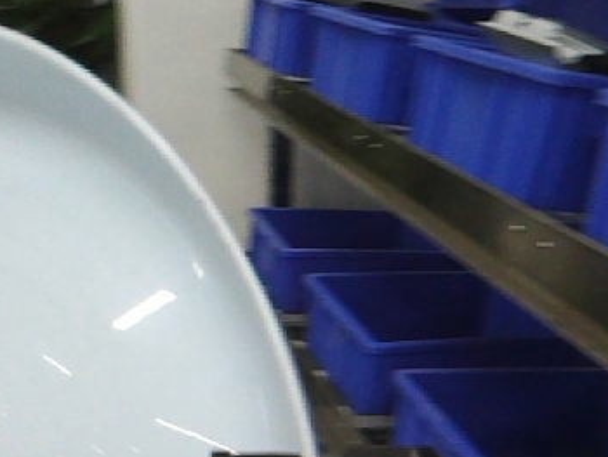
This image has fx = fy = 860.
Estimate depth: point [391, 362]. No need to be exact. Point [391, 362] sits about 1.6 m away.
Please report how much more distance separates the camera from point [216, 99] than from point [471, 240]. No need to be exact. 1.0 m farther.
I'm trying to tell which is farther from the camera, point [311, 18] or point [158, 306]. Point [311, 18] lies farther out.
From the camera's point of view, is point [369, 103] or point [311, 65] farther away? I'd go with point [311, 65].
